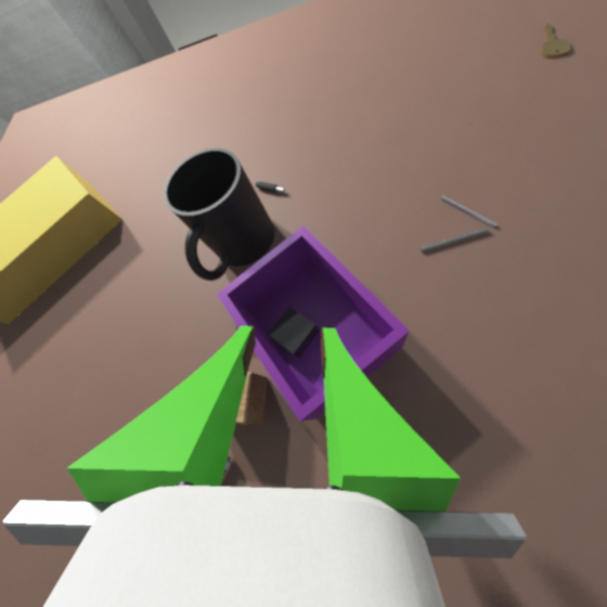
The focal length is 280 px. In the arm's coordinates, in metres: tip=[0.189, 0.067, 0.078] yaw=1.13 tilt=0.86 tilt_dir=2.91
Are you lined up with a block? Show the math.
Block: pixel (294, 332)
Where the gripper would land if lowered straight down: (318, 361)
Offset right in the image ≈ -0.017 m
Offset up in the image ≈ 0.023 m
Image right, in the arm's axes = (cos(yaw), sin(yaw)) = (cos(1.13), sin(1.13)) = (0.427, 0.904)
Image up, in the arm's axes = (-sin(yaw), cos(yaw)) = (-0.904, 0.427)
Move = offset right · image right + offset up · image up = -0.017 · (0.427, 0.904) + 0.023 · (-0.904, 0.427) = (-0.028, -0.006) m
Goal = tip + move = (0.189, 0.067) + (-0.028, -0.006) = (0.161, 0.061) m
Length of the move = √((-0.028)² + (-0.006)²) = 0.029 m
Lined up (within 0.02 m)? 0.029 ≥ 0.02, so no
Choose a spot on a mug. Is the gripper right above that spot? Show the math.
Mug: pixel (224, 221)
Where the gripper would land if lowered straight down: (318, 361)
Offset right in the image ≈ -0.070 m
Offset up in the image ≈ 0.111 m
Image right, in the arm's axes = (cos(yaw), sin(yaw)) = (cos(1.13), sin(1.13)) = (0.427, 0.904)
Image up, in the arm's axes = (-sin(yaw), cos(yaw)) = (-0.904, 0.427)
Move = offset right · image right + offset up · image up = -0.070 · (0.427, 0.904) + 0.111 · (-0.904, 0.427) = (-0.130, -0.016) m
Goal = tip + move = (0.189, 0.067) + (-0.130, -0.016) = (0.059, 0.051) m
Length of the move = √((-0.130)² + (-0.016)²) = 0.131 m
Lined up (within 0.02 m)? 0.131 ≥ 0.02, so no
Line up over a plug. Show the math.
Plug: pixel (269, 186)
Where the gripper would land if lowered straight down: (318, 361)
Offset right in the image ≈ -0.058 m
Offset up in the image ≈ 0.204 m
Image right, in the arm's axes = (cos(yaw), sin(yaw)) = (cos(1.13), sin(1.13)) = (0.427, 0.904)
Image up, in the arm's axes = (-sin(yaw), cos(yaw)) = (-0.904, 0.427)
Move = offset right · image right + offset up · image up = -0.058 · (0.427, 0.904) + 0.204 · (-0.904, 0.427) = (-0.209, 0.035) m
Goal = tip + move = (0.189, 0.067) + (-0.209, 0.035) = (-0.020, 0.102) m
Length of the move = √((-0.209)² + 0.035²) = 0.212 m
Lined up already (within 0.02 m)? 0.212 ≥ 0.02, so no
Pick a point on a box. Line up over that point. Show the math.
Box: pixel (47, 233)
Where the gripper would land if lowered straight down: (318, 361)
Offset right in the image ≈ -0.320 m
Offset up in the image ≈ 0.150 m
Image right, in the arm's axes = (cos(yaw), sin(yaw)) = (cos(1.13), sin(1.13)) = (0.427, 0.904)
Image up, in the arm's axes = (-sin(yaw), cos(yaw)) = (-0.904, 0.427)
Move = offset right · image right + offset up · image up = -0.320 · (0.427, 0.904) + 0.150 · (-0.904, 0.427) = (-0.272, -0.225) m
Goal = tip + move = (0.189, 0.067) + (-0.272, -0.225) = (-0.083, -0.158) m
Length of the move = √((-0.272)² + (-0.225)²) = 0.353 m
Lined up already (within 0.02 m)? 0.353 ≥ 0.02, so no
